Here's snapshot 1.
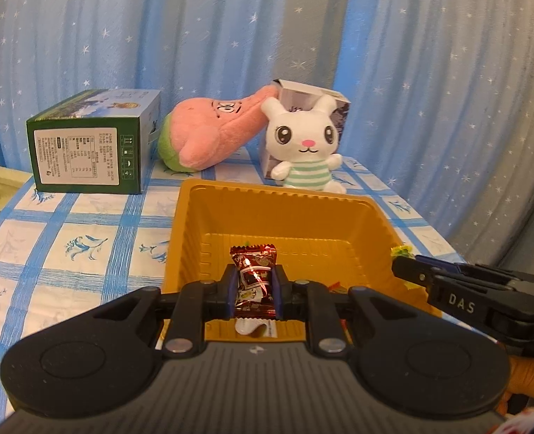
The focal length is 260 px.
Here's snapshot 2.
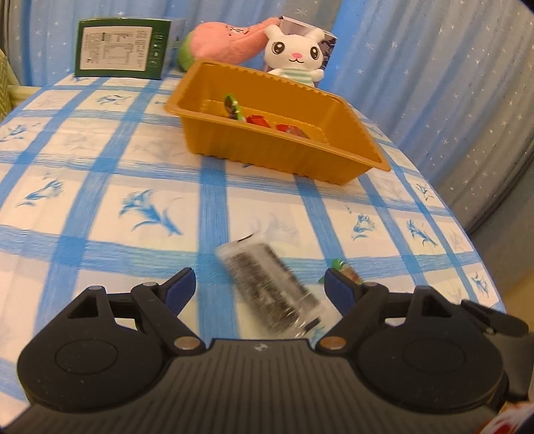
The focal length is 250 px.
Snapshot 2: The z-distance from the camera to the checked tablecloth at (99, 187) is 209mm.
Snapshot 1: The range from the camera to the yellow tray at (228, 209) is 336mm.
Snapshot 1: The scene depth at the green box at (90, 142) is 316mm.
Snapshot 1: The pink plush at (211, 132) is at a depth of 420mm.
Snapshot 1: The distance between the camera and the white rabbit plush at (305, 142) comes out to 401mm.
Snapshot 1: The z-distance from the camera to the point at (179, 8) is 498mm.
